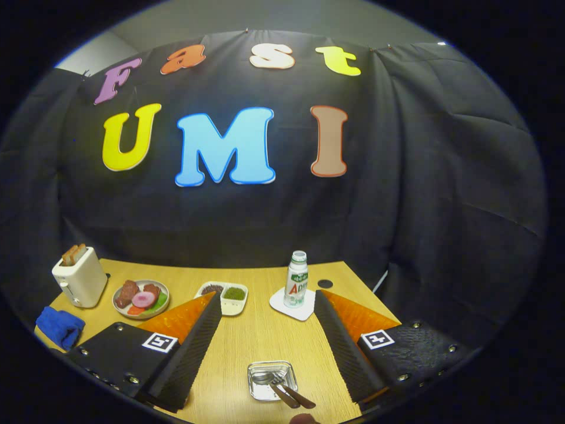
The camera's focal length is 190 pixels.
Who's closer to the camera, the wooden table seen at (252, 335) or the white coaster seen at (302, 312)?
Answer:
the wooden table
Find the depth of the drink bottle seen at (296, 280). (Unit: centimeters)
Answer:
45.5 centimeters
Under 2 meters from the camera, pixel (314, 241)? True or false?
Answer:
true
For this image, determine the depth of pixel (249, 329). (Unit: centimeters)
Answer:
38.9 centimeters
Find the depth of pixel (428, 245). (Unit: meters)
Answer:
0.562 meters
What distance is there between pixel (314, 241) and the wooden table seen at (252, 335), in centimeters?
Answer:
46.7 centimeters
